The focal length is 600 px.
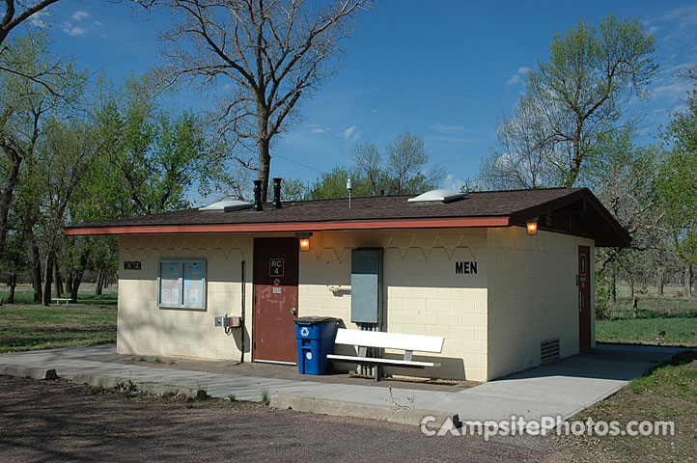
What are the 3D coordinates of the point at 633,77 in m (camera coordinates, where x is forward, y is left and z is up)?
(30.06, -14.28, 7.71)

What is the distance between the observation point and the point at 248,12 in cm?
2459

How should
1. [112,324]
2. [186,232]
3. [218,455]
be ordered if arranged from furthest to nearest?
[112,324] → [186,232] → [218,455]

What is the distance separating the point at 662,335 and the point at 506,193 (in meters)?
9.36

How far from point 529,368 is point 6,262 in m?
35.7

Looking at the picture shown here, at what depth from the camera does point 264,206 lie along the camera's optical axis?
14398mm

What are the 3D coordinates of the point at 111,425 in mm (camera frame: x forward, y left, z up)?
(6965, 2749, -2256)

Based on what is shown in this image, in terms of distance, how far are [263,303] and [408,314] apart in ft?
10.1

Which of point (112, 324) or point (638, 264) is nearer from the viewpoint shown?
point (112, 324)

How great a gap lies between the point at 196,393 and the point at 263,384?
132 cm

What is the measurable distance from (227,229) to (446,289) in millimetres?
4211

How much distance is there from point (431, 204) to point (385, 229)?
1.25 metres

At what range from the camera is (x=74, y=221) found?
33.2 meters

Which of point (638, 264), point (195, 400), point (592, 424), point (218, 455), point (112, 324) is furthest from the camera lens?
point (638, 264)

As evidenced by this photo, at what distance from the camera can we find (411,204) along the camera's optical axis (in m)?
11.1

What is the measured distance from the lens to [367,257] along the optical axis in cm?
1042

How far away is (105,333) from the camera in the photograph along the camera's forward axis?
1961 centimetres

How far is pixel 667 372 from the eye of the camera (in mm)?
10055

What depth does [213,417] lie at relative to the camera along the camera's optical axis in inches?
289

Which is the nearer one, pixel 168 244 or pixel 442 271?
pixel 442 271

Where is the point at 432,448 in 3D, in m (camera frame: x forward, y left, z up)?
(5.97, -0.84, -2.16)

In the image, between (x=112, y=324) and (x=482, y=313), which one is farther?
(x=112, y=324)

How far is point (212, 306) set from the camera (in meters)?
12.2
